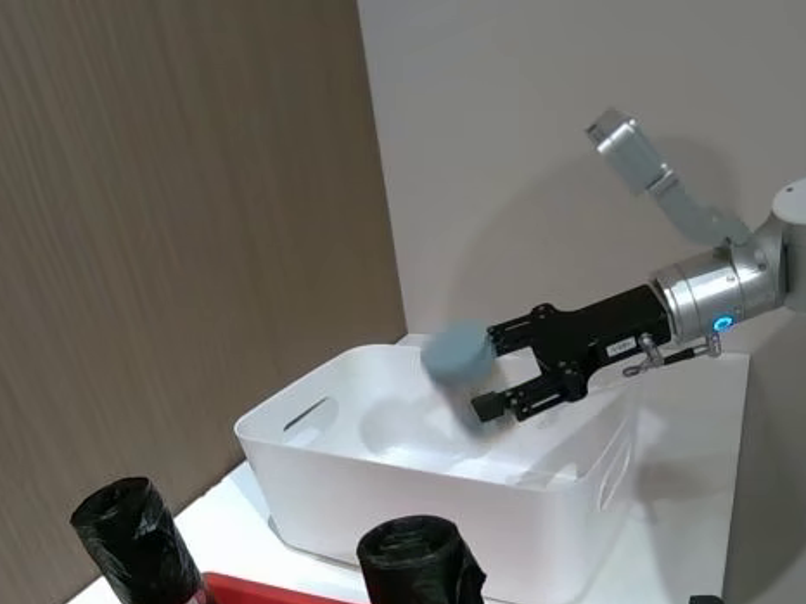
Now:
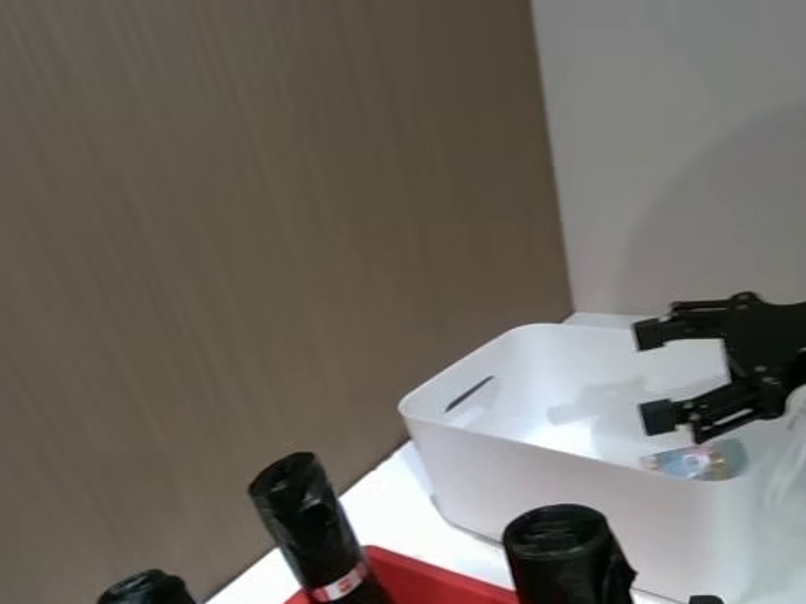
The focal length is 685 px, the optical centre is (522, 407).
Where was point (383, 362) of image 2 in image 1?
[211, 382]
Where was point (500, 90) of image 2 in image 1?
[332, 110]
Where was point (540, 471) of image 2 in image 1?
[380, 486]
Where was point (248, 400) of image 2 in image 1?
[57, 424]
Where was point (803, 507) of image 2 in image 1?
[628, 507]
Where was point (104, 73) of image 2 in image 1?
out of view
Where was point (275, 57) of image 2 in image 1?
[88, 56]
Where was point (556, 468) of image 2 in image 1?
[400, 483]
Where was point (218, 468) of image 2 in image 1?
[21, 499]
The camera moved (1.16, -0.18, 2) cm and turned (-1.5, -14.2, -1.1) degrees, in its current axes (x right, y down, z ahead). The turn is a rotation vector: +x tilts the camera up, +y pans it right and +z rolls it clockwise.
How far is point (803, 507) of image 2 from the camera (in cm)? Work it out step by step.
Match in image 1: (628, 507)
Lens distortion: small
Corrected for the turn = (628, 507) rotated by (1.5, 14.2, 1.1) degrees = (810, 499)
Shift in y = 499 - 507 = -8 px, too small to triangulate
Depth ~ 54.7 cm
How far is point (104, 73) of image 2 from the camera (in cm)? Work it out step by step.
Match in image 1: out of view, so can't triangulate
Depth ~ 45.0 cm
